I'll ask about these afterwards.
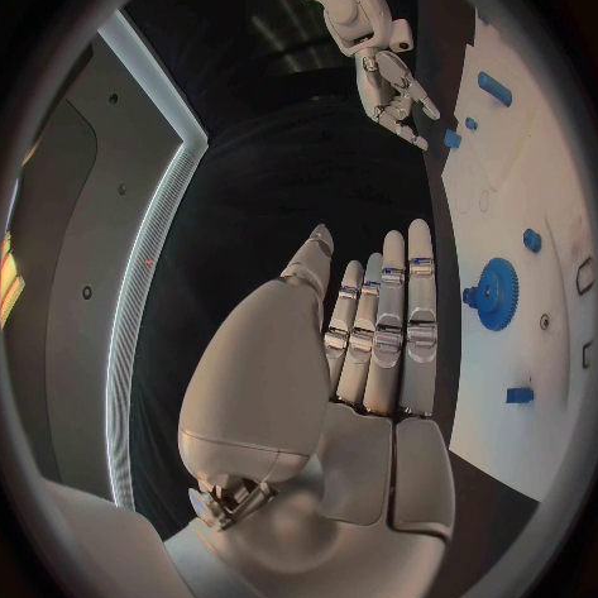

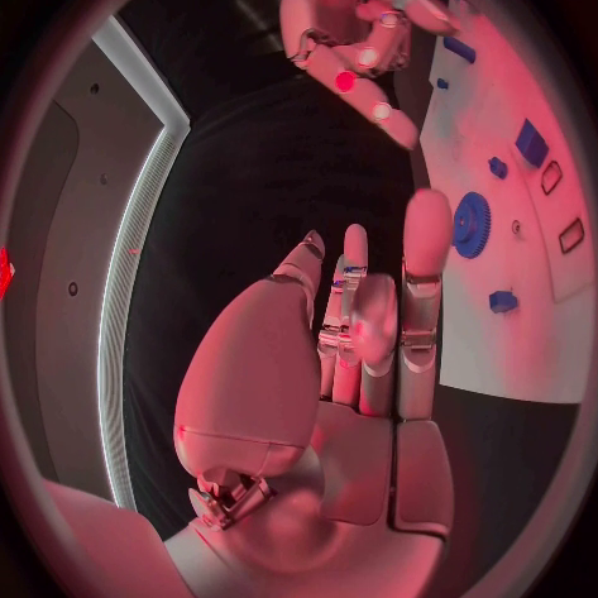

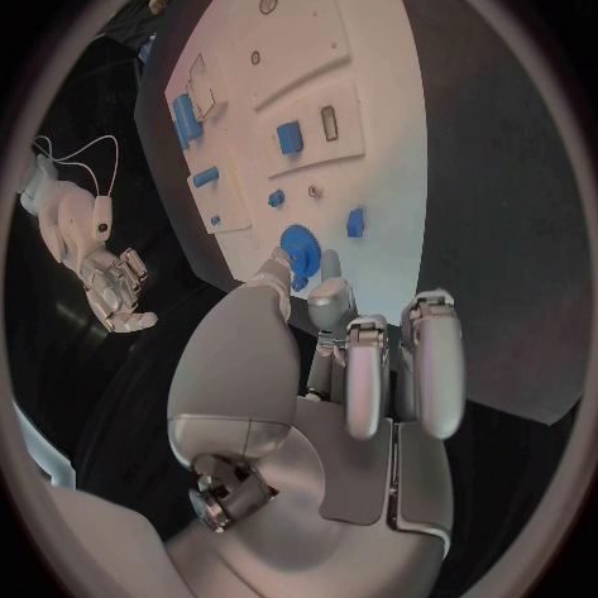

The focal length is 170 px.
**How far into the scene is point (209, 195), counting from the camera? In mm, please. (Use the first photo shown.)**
938 mm.

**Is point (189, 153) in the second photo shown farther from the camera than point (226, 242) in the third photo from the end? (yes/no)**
Yes.

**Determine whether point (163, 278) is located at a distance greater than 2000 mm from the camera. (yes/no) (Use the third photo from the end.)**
No.

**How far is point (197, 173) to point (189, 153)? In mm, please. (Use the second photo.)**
325 mm.

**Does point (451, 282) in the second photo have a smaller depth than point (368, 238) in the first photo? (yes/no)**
Yes.

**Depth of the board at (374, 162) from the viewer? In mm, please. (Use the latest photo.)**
120 mm.

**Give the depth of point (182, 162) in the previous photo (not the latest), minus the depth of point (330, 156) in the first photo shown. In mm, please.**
298 mm.

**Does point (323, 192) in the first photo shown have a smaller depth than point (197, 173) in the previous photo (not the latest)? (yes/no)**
Yes.

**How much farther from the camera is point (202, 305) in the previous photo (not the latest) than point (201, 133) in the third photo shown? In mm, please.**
474 mm.

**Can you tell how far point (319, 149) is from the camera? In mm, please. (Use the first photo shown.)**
685 mm.

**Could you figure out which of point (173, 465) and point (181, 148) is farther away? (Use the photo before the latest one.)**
Point (181, 148).

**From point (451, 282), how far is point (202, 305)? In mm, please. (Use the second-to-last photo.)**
786 mm.

